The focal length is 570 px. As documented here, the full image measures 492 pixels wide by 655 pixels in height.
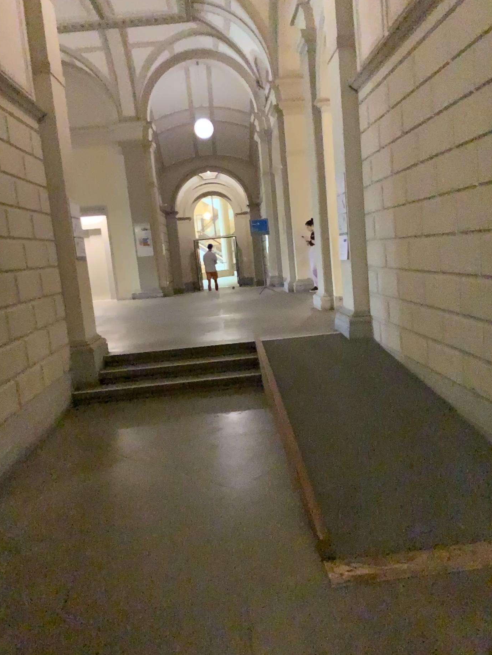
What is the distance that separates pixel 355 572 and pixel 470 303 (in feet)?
6.72

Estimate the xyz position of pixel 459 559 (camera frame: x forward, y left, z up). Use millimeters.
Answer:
(2550, -961, -1045)

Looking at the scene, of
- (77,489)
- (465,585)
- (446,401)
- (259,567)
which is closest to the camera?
(465,585)

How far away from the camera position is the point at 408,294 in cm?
498

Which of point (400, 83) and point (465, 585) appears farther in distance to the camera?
point (400, 83)

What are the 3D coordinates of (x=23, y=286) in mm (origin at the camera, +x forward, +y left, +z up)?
(4845, 1888, 345)

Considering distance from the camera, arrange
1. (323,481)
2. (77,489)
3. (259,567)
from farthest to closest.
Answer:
(77,489) → (323,481) → (259,567)

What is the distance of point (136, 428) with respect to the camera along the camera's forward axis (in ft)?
16.3

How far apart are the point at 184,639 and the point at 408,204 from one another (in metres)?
3.74

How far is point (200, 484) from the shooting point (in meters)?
3.67

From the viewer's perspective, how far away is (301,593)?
95.5 inches

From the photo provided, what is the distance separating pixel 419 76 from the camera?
4.30 m

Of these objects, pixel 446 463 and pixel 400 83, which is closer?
pixel 446 463

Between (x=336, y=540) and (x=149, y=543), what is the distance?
0.97 meters

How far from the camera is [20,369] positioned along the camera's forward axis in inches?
184

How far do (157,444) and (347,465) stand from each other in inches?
65.7

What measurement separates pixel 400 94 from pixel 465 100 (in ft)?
4.38

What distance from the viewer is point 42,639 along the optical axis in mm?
2300

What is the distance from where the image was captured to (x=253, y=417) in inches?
194

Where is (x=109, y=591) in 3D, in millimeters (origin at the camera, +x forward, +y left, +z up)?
(2570, 618, -1195)

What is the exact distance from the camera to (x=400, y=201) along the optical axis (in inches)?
194

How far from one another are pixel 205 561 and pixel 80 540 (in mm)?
775

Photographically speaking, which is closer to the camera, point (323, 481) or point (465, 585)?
point (465, 585)
